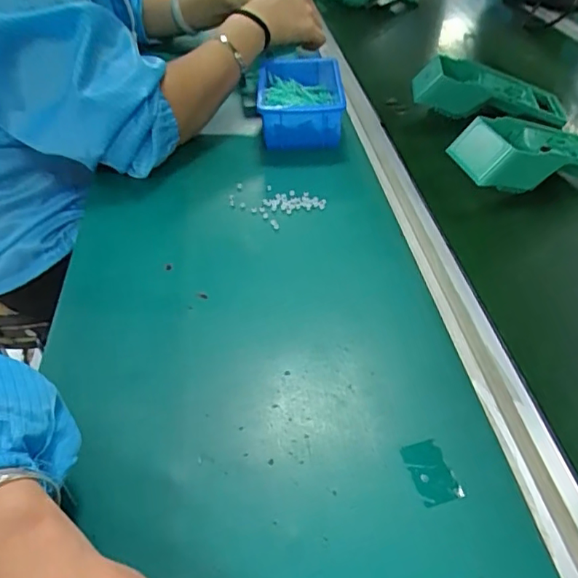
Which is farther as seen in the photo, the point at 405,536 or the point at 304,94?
the point at 304,94

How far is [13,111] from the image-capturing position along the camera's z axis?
1.821 feet

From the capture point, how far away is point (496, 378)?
36.3cm

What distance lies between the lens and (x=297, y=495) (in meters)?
0.305

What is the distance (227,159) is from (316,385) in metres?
0.339

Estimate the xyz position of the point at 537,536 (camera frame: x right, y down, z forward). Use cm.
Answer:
(13.6, 13.5, 28.6)

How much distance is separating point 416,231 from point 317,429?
236mm

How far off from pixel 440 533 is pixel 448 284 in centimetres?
21.7

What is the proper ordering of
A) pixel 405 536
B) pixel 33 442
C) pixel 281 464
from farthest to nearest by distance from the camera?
pixel 281 464, pixel 405 536, pixel 33 442

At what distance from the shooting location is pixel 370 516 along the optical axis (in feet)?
0.967

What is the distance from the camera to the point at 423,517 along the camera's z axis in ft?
0.963

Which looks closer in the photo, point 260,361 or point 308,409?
point 308,409

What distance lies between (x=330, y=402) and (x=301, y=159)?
326 mm

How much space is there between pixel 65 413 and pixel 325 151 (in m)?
0.408

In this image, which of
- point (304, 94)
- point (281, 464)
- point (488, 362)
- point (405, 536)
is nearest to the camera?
point (405, 536)

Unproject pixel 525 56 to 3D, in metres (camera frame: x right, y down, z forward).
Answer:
(0.460, -0.453, 1.017)

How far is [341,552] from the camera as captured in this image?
0.281 metres

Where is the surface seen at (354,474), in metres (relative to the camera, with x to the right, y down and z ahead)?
(0.039, 0.111, 0.313)

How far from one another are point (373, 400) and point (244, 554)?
0.126 meters

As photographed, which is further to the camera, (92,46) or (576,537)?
(92,46)

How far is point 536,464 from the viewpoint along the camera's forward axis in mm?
317

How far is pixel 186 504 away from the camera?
30.4cm

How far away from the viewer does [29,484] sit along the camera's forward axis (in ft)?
0.723
